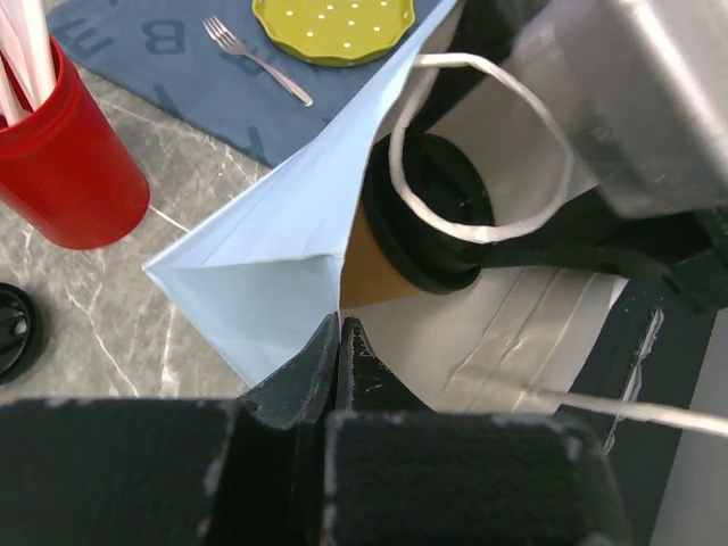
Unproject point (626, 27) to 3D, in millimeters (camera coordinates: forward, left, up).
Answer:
(59, -35, 33)

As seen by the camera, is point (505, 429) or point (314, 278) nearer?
point (505, 429)

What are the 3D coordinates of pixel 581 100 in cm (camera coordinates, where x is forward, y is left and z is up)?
(7.2, -3.6, 2.8)

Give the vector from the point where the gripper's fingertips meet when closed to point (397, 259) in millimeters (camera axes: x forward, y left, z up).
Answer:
(56, -22, 25)

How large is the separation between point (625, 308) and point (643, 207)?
0.402 metres

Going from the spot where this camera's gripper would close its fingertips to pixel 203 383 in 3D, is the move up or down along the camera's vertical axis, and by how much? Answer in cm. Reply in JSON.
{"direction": "down", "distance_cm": 7.2}

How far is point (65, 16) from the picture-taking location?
0.508m

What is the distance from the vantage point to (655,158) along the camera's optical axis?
2.71 inches

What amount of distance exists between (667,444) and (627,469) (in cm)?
4.5

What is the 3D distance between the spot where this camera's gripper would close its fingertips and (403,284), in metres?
0.076

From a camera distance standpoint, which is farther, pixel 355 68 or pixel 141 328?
pixel 355 68

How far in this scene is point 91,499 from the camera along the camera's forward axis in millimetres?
30

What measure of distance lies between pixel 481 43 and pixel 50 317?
0.408 meters

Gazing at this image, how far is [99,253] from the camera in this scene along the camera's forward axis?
40.9 centimetres

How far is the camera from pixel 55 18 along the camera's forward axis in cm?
50.4

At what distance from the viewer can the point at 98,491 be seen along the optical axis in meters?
0.030

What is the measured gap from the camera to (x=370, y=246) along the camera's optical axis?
0.696 feet

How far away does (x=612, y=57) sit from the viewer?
0.063m

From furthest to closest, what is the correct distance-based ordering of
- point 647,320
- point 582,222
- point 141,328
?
1. point 647,320
2. point 141,328
3. point 582,222

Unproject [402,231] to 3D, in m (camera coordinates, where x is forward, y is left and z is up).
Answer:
(0.203, -0.018, 0.020)

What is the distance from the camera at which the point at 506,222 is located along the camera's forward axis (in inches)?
9.34

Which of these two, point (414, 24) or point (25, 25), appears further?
point (414, 24)

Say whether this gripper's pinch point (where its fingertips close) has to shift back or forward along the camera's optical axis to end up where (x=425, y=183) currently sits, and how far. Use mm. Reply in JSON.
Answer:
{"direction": "forward", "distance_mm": 69}

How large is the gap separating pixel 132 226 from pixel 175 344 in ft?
0.409

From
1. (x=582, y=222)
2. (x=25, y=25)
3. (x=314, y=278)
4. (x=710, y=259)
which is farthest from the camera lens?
(x=25, y=25)

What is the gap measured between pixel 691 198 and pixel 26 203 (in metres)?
0.413

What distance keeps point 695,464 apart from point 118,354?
1.624 feet
